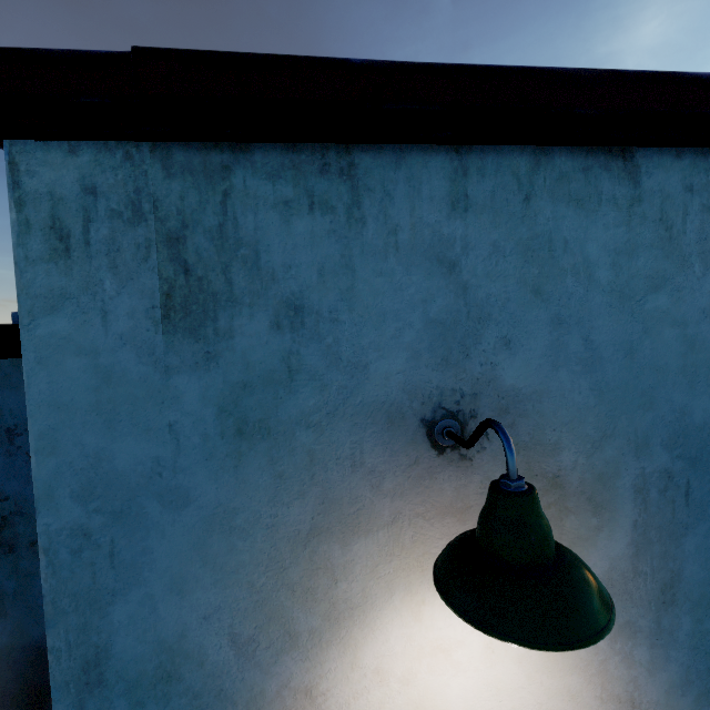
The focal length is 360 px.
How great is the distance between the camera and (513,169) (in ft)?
4.92

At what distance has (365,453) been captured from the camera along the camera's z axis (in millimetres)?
1476

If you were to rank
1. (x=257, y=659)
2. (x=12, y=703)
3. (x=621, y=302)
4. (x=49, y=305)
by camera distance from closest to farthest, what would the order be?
1. (x=49, y=305)
2. (x=257, y=659)
3. (x=621, y=302)
4. (x=12, y=703)

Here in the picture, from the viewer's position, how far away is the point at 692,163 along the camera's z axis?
1590 millimetres

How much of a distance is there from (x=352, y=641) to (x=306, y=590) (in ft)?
0.99

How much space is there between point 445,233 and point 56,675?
2.33 metres

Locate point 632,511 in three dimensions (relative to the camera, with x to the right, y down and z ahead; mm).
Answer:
(1268, 716, 1620)

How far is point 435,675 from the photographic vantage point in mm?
1544

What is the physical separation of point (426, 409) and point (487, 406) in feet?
0.88

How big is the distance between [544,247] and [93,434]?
197 cm

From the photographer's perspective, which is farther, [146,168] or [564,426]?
[564,426]

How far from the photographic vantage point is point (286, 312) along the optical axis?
142 centimetres

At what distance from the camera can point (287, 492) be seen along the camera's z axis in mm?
1446

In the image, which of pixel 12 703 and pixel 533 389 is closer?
pixel 533 389

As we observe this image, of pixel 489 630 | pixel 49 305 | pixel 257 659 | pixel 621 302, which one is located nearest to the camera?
pixel 489 630

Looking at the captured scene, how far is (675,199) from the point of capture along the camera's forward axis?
1.59m

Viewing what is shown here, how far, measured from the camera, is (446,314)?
4.89ft

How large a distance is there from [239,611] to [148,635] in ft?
1.17

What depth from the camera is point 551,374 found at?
5.09 ft

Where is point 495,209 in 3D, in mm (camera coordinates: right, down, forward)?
(592, -616, 1498)

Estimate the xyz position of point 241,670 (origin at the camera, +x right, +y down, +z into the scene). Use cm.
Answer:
(-46, 129, 145)

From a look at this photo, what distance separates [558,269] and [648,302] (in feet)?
1.50

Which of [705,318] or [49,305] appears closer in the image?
[49,305]
